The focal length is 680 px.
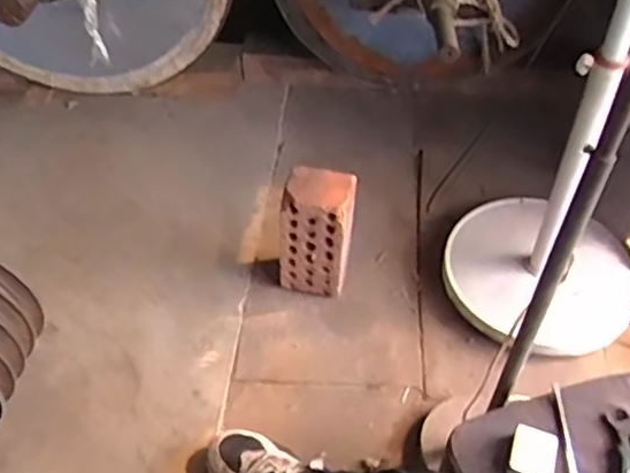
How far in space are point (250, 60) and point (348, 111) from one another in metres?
0.244

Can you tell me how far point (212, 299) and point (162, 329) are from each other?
95 mm

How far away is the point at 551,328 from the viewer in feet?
4.041

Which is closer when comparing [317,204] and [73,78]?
[317,204]

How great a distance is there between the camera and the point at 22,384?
1.023 meters

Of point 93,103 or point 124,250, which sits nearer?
point 124,250

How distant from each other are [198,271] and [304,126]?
43.7 cm

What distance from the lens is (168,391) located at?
104.0 centimetres

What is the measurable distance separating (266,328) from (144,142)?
51.9cm

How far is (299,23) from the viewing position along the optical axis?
50.22 inches

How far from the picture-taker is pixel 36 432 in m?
0.985

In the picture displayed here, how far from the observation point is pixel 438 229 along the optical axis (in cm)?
124.2

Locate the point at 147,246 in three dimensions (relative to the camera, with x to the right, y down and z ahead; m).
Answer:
(-0.298, 0.018, 1.217)

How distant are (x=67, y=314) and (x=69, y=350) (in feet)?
0.210

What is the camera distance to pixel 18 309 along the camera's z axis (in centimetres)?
66.1

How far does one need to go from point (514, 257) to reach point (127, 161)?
77.4 cm

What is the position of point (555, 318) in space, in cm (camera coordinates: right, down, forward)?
(42.9, 14.5, 121.3)

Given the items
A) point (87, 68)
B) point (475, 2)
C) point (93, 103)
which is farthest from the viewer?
point (93, 103)

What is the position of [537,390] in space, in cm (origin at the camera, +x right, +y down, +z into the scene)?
(35.2, 24.4, 107.8)

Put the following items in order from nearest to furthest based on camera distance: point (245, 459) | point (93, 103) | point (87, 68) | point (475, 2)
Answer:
point (245, 459), point (475, 2), point (87, 68), point (93, 103)

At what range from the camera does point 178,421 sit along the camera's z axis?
1.007m

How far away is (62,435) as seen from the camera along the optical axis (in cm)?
98.3
